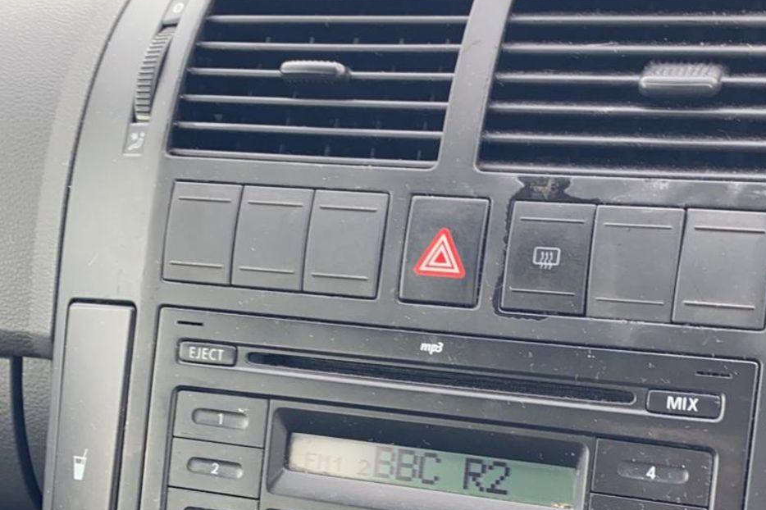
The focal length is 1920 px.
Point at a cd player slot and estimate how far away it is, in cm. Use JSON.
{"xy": [443, 375], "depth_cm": 58.9}
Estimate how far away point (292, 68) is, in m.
0.619
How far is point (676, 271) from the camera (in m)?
0.557
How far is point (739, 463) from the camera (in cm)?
55.3
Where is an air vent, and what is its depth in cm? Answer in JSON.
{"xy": [661, 78], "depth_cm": 57.0}
